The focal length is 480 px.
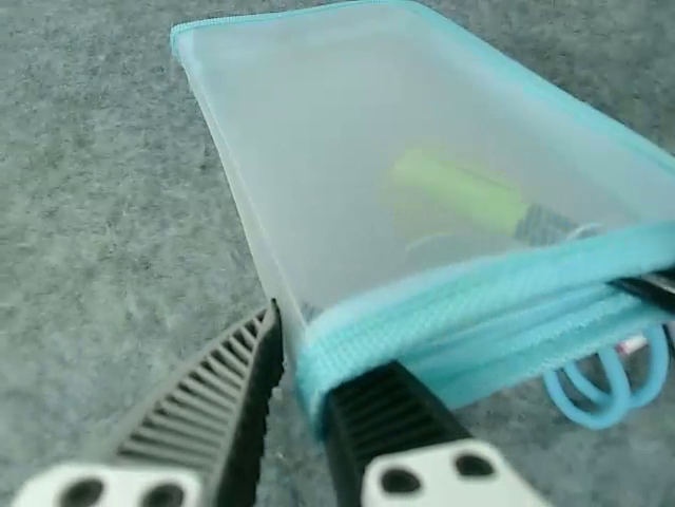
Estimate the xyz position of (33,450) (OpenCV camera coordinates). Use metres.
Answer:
(-0.104, 0.066, 0.164)

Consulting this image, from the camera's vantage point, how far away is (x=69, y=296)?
18.4 centimetres

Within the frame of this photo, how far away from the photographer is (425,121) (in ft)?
0.71

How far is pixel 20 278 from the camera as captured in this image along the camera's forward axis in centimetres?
18.7

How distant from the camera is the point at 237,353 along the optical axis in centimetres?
10.9

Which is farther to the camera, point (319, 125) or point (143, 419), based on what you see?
point (319, 125)

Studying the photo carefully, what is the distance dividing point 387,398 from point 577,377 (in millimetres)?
108

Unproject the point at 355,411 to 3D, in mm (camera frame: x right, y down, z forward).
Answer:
(4, 29, 91)

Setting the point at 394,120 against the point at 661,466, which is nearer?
the point at 661,466

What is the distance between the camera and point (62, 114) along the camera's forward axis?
0.22 m

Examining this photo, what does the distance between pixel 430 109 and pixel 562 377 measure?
12.8 cm

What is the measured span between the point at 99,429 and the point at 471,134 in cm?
19.0

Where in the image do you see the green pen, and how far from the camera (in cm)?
[464, 194], 19.7 cm

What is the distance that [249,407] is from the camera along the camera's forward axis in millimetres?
94

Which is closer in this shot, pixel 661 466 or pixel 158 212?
pixel 661 466

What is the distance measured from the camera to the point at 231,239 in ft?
0.63

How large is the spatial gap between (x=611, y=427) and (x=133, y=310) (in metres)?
0.18

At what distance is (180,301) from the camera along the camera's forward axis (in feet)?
0.60
